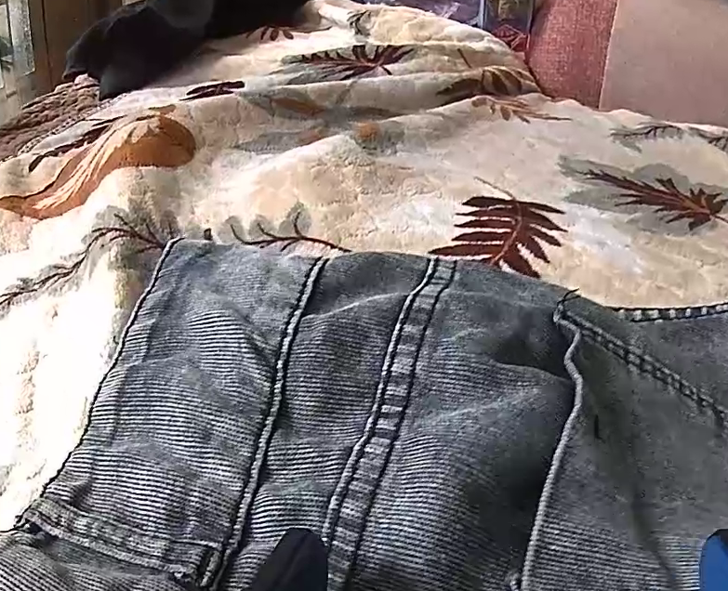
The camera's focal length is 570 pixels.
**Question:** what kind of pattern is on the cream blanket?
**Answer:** leaves and ferns

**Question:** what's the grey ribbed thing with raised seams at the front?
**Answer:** it looks like a piece of clothing made of grey ribbed fabric.

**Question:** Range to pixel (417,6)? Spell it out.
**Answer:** sixty-two centimetres

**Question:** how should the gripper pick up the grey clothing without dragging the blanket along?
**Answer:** pinch just the grey fabric at a seam or edge and lift it slowly straight up.

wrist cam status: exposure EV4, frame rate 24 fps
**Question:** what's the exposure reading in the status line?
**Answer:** EV4

